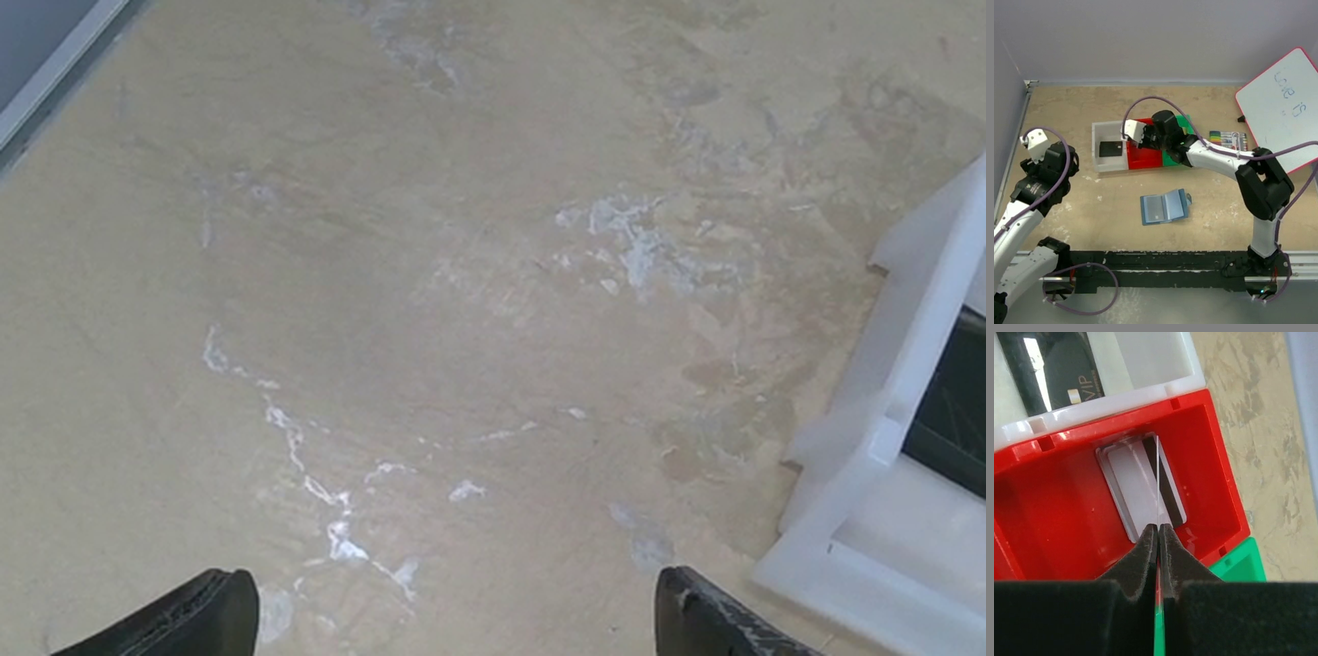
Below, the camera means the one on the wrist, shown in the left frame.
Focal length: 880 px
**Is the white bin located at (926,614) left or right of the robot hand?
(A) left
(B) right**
B

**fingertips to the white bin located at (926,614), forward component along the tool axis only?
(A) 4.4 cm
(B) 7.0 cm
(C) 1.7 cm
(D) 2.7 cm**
B

